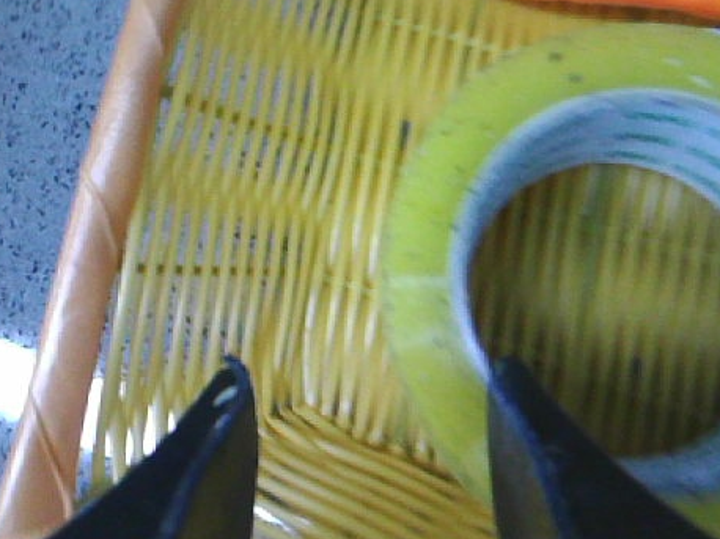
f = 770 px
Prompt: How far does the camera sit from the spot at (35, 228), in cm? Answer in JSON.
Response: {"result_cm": 24.4}

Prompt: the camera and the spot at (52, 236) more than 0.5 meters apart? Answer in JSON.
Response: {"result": false}

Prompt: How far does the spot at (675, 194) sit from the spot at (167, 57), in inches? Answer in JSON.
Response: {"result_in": 5.5}

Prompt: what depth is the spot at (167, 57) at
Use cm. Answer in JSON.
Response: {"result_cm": 17.9}

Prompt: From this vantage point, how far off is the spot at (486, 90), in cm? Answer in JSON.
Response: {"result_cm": 17.0}

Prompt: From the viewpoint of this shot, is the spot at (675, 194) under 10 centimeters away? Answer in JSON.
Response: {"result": false}

